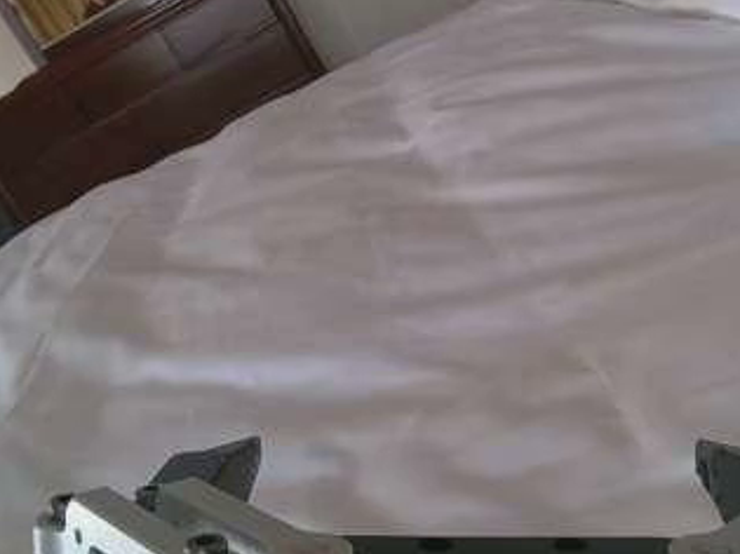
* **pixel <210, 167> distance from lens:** 124.0 cm
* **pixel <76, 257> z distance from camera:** 113.0 cm
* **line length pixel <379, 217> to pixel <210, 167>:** 58.5 cm
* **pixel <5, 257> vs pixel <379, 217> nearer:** pixel <379, 217>
